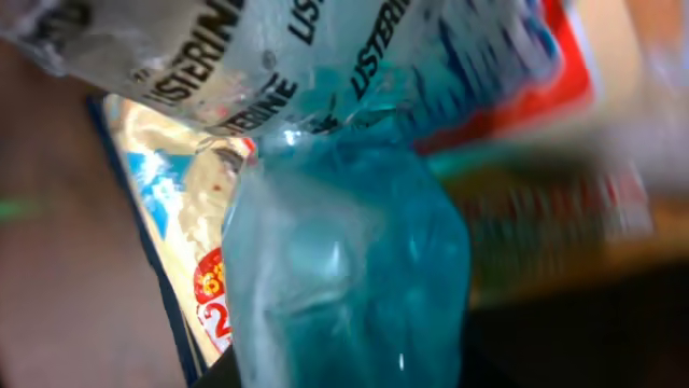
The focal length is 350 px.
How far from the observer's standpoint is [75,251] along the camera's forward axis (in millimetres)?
205

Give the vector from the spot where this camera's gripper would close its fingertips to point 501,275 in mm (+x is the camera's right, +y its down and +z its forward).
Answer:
(51, -8, 17)

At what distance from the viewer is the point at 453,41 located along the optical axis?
3.88 inches

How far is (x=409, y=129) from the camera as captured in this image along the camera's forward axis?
0.350ft

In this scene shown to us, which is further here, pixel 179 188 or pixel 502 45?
pixel 179 188

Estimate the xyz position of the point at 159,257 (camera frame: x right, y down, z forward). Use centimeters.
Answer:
(-8.6, 3.1, 16.5)

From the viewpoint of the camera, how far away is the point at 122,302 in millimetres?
193

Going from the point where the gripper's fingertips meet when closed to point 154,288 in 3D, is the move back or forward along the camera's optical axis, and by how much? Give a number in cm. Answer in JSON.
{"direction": "forward", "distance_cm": 8.6}

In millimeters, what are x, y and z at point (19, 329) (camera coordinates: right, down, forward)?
(-227, 96, 244)

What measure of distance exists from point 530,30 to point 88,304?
25.7 centimetres

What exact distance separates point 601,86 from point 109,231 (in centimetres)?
22.5

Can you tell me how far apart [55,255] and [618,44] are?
11.41 inches

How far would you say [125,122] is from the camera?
165 millimetres

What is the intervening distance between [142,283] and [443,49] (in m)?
0.18

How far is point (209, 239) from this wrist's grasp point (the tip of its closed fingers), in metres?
0.08

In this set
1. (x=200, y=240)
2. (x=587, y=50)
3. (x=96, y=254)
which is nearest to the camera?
(x=587, y=50)

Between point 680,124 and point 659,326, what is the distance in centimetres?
5.5

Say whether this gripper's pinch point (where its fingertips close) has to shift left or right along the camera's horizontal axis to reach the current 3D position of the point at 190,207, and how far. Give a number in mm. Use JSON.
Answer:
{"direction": "left", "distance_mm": 66}

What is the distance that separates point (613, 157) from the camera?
95mm

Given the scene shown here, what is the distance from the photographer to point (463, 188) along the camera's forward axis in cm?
11.1

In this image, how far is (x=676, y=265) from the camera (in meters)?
0.09

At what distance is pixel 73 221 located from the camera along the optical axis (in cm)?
20.2

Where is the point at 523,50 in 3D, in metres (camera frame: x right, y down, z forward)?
(0.052, -0.041, 0.099)

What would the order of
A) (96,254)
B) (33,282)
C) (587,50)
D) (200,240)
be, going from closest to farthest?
(587,50) → (200,240) → (96,254) → (33,282)

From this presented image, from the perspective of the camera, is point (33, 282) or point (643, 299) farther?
point (33, 282)

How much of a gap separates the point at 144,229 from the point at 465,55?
16.7cm

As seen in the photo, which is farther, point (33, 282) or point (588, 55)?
point (33, 282)
